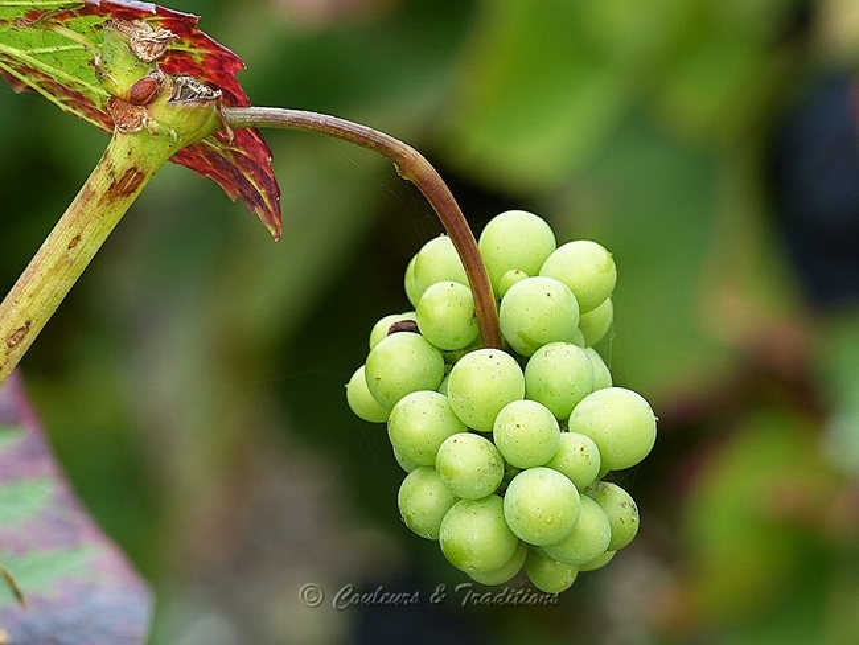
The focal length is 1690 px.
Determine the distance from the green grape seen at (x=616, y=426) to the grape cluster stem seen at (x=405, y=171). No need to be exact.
56 mm.
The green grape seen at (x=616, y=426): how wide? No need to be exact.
13 mm.
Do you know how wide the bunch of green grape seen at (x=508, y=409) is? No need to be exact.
46 mm.
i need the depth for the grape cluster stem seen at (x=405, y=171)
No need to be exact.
251 mm.
